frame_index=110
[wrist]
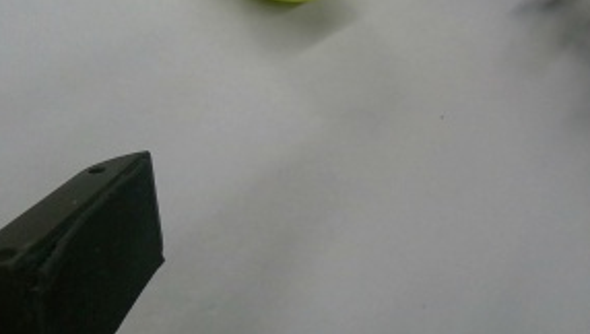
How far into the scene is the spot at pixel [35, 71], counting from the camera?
182 mm

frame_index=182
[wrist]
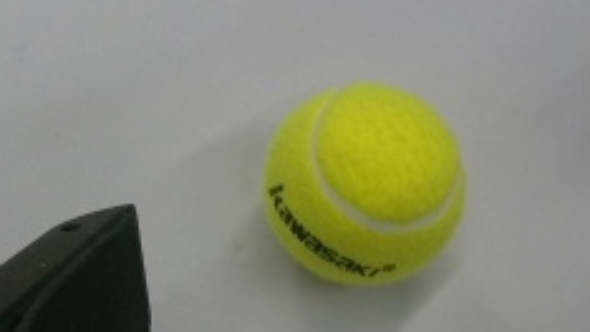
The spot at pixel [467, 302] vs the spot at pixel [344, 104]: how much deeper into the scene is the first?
38 mm

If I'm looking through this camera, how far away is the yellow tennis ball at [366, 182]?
151 mm

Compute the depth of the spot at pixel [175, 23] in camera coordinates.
256 mm

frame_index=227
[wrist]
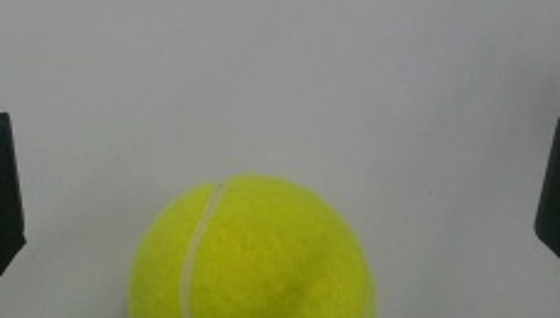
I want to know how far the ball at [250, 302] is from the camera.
120 mm

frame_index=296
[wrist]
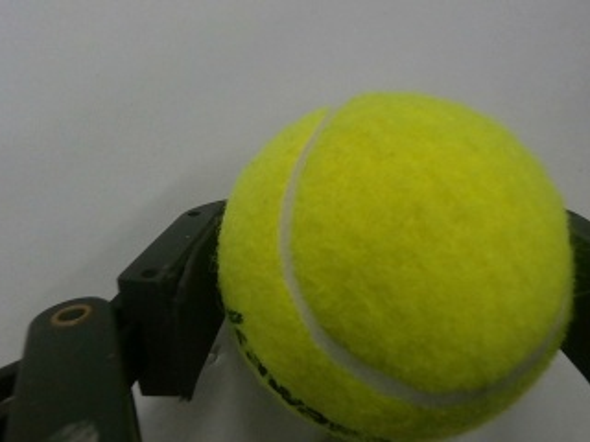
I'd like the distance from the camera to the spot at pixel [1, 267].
110 mm

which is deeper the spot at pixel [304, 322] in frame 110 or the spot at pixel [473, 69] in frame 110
The spot at pixel [473, 69] in frame 110

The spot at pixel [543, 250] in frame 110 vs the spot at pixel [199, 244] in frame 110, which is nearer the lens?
The spot at pixel [199, 244] in frame 110

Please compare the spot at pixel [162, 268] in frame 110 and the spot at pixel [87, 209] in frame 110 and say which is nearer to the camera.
The spot at pixel [87, 209] in frame 110

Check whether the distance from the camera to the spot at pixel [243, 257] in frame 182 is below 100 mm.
No

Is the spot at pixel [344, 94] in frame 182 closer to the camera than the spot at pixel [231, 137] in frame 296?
No

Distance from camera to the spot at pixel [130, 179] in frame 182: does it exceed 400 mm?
No

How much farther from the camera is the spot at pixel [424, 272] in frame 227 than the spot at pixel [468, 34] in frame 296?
50 mm

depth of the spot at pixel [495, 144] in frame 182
250 mm

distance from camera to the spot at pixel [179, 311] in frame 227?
122 mm

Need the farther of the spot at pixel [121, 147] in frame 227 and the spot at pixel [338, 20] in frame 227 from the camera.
The spot at pixel [338, 20] in frame 227

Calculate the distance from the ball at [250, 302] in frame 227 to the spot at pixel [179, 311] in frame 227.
17 mm

